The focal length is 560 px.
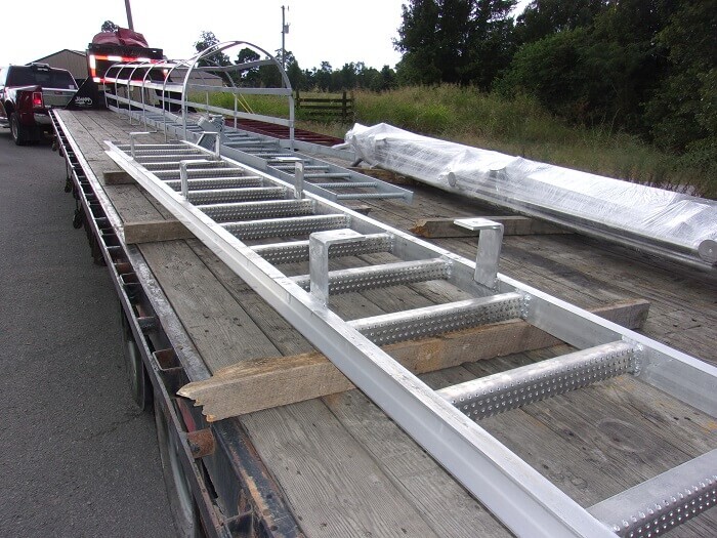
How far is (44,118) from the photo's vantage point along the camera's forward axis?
13734 mm

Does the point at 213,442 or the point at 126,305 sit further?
the point at 126,305

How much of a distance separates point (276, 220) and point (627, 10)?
23582 mm

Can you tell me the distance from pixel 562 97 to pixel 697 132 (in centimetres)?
742

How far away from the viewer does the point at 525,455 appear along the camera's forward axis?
5.62 ft

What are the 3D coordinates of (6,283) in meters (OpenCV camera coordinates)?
(-3.62, 0.15, 5.78)

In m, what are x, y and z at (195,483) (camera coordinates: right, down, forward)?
(-0.52, 0.68, 1.79)

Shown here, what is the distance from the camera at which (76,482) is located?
120 inches

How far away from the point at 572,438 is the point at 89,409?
313 centimetres

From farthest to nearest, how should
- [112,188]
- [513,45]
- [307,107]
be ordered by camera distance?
[513,45], [307,107], [112,188]

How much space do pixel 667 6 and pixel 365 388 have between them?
23.1 metres

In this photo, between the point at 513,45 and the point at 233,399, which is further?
the point at 513,45

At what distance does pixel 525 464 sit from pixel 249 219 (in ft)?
8.96

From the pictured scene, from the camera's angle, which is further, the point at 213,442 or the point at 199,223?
the point at 199,223

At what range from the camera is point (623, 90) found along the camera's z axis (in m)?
22.1

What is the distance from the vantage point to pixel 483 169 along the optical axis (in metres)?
4.95

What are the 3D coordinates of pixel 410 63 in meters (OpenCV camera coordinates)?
(3.12, -12.41, 33.88)

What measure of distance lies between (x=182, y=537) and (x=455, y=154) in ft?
13.6

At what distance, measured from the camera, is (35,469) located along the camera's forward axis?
310cm

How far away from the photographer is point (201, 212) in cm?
324

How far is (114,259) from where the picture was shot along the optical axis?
12.2 feet

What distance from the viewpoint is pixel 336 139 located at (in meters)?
9.67

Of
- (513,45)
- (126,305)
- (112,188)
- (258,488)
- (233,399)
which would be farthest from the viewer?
(513,45)
